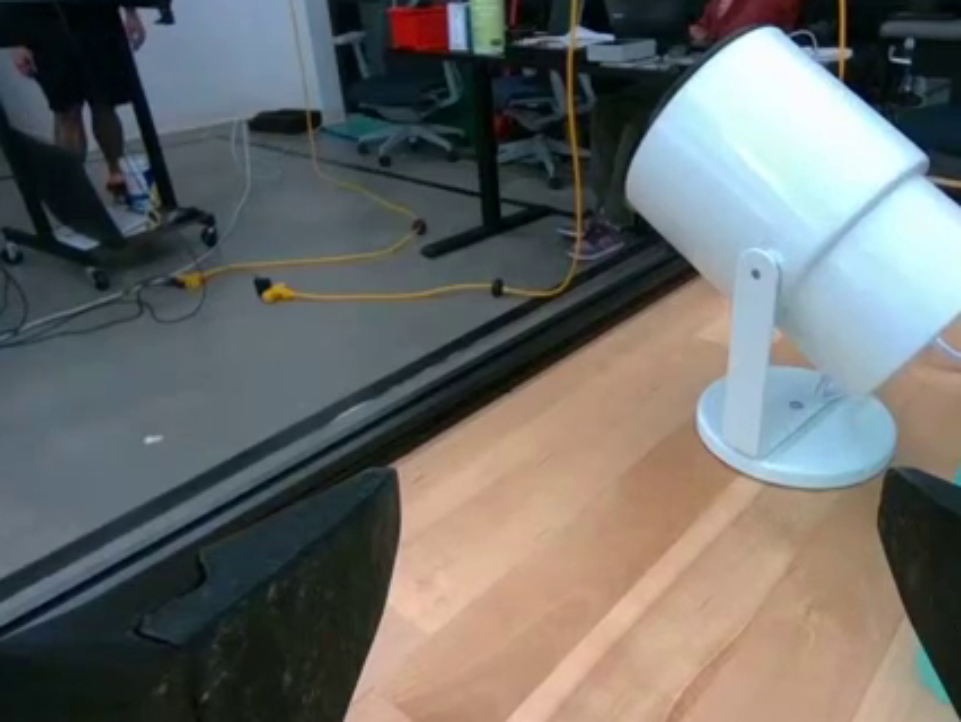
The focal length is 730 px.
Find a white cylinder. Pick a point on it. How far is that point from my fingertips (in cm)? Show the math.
Where the fingertips would meet: at (647, 505), depth ≈ 11.0 cm
White cylinder: at (777, 170), depth ≈ 30.1 cm
Forward = object depth - fingertip depth = 30.1 - 11.0 = 19.1 cm
Right of the fingertips ≈ 7.2 cm
Down from the fingertips ≈ -10.5 cm
Total distance = √(forward² + right² + down²) = √(19.1² + 7.2² + (-10.5)²) = 23.0 cm
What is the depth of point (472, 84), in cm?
254.7
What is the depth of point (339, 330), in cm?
234.0
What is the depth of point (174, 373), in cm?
212.0
